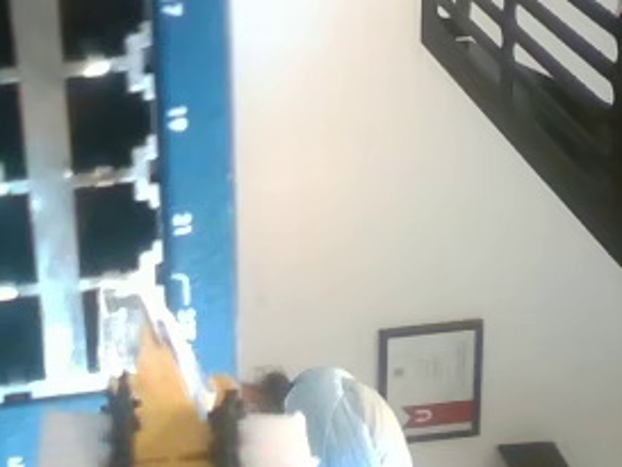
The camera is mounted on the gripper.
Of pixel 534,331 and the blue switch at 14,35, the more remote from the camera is pixel 534,331.
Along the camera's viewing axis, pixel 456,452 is 4.0 m out.
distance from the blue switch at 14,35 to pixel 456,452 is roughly 3.9 m
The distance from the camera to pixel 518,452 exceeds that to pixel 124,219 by 4.0 m.
